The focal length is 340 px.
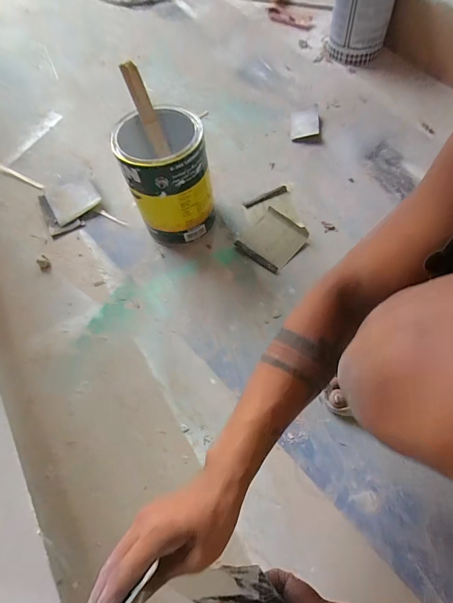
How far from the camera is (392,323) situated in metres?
0.196

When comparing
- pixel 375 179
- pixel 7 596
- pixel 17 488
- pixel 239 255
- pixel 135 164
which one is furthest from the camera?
pixel 375 179

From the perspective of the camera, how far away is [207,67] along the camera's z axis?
44.21 inches

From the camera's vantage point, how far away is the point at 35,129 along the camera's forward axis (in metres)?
0.991

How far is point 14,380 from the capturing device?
630 mm

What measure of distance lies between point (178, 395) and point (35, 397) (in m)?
0.255

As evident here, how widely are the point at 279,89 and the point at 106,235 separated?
662 millimetres

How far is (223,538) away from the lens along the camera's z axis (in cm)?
30.6

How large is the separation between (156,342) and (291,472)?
0.335 meters

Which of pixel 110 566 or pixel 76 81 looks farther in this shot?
pixel 76 81

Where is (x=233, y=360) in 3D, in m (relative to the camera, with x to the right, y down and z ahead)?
(0.013, 0.111, 0.619)

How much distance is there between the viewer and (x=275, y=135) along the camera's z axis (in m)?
0.906

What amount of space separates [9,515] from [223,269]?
0.520 meters

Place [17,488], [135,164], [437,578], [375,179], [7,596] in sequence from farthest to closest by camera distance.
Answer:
1. [375,179]
2. [135,164]
3. [437,578]
4. [17,488]
5. [7,596]

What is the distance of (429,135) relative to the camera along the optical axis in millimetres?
878

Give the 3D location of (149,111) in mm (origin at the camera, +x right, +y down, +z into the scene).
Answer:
(-134, -336, 645)

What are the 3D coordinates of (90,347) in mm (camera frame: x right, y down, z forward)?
(-256, 89, 659)

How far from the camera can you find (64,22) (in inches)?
48.29

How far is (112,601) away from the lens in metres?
0.263

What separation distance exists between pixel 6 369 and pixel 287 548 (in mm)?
571

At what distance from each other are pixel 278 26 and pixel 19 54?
823 millimetres

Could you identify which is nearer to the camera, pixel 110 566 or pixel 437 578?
pixel 110 566

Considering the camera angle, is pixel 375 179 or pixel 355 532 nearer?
pixel 355 532
